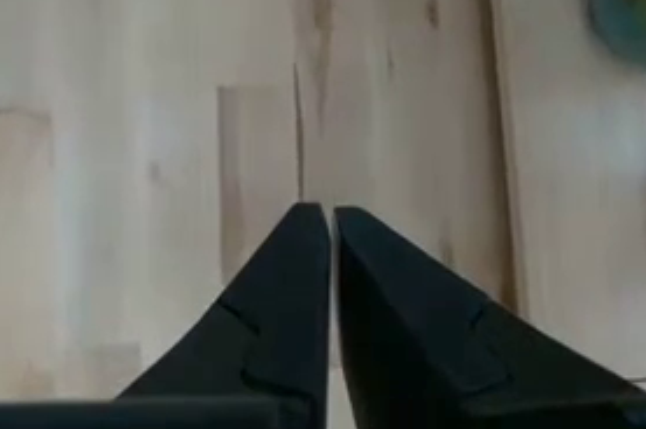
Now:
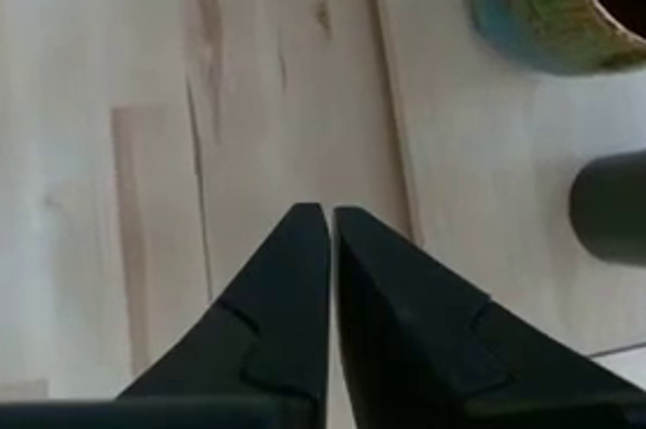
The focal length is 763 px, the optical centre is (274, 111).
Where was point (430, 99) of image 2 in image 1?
[538, 101]
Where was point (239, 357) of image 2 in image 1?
on the gripper
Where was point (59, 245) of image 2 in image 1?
[161, 217]
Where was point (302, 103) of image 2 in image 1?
[405, 96]
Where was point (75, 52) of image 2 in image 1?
[189, 29]
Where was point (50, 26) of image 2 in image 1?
[166, 3]
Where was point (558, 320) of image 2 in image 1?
out of view
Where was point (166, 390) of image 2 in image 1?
on the gripper
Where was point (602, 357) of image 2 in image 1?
out of view
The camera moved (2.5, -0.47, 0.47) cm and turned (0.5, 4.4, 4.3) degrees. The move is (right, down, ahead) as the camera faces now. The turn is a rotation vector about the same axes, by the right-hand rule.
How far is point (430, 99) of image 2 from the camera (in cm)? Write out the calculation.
Same point in image 1: (538, 101)
Lens distortion: small
Without the rotation = (538, 101) rotated by (-0.5, -4.4, -4.3) degrees = (473, 91)
Parallax in x = 473 - 430 = 43 px
Pixels from centre = 473 - 274 = 199 px
Depth = (focal length * move right - pixels from centre * move ahead) / parallax = (763 * 2.5 - 199 * 0.47) / 43 = (1907.5 - 93.53) / 43 = 1813.97 / 43 = 42.2 cm
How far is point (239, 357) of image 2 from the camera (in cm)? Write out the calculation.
Same point in image 1: it moves with the camera, so can't triangulate
Depth ~ 6.3 cm
